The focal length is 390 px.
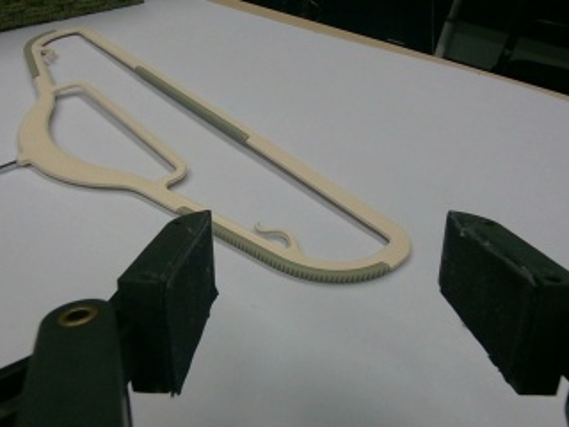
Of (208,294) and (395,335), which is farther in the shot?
(395,335)

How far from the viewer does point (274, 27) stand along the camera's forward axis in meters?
0.48

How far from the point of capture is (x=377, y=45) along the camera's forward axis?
1.616ft

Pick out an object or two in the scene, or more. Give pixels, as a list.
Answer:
- hanger (185, 152)

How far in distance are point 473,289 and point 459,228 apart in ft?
0.05

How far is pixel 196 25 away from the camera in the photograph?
464mm

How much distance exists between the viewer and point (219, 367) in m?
0.16

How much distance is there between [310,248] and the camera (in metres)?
0.21

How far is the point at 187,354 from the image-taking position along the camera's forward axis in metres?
0.08

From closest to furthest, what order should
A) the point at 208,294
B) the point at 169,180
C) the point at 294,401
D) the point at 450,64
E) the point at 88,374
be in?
the point at 88,374 → the point at 208,294 → the point at 294,401 → the point at 169,180 → the point at 450,64

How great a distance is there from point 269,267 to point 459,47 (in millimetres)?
1688

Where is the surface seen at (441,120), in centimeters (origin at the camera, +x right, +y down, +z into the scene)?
(13.9, -8.3, 33.8)

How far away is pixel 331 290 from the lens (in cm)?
19.3

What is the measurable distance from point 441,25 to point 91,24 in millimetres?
1529

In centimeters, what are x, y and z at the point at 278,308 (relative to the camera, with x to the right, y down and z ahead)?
(-0.3, 4.5, 18.4)

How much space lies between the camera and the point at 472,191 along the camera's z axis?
26.5 cm

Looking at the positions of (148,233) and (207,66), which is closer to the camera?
(148,233)

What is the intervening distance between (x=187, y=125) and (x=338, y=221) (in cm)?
14.4
